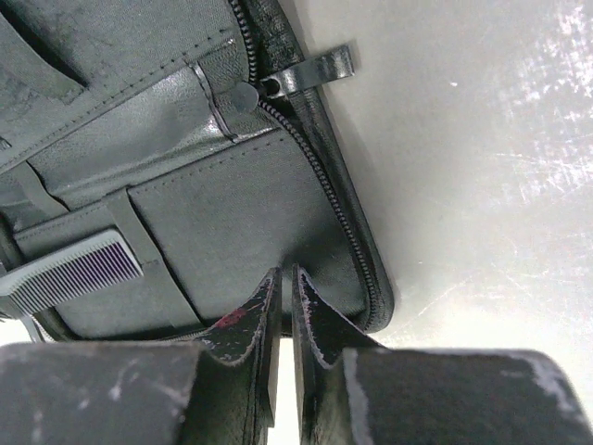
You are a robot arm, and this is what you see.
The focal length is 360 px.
> Estimate how far pixel (x=44, y=297) lies from pixel (x=113, y=152) in the physical scene. Answer in centimetres. Roughly is fine. Format: JSON
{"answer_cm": 12}
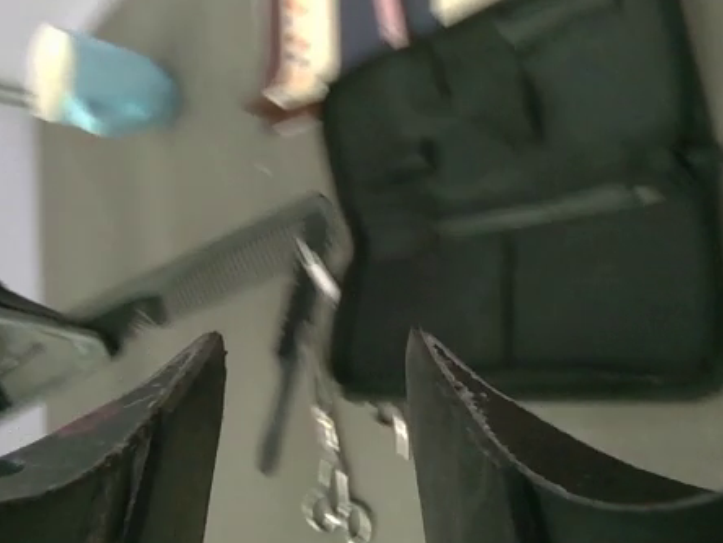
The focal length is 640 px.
> Estimate how far pixel (x=635, y=206) lies from pixel (x=313, y=506) in the physical scene. Answer in centimetres. Roughly is fine. Format: JSON
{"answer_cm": 30}
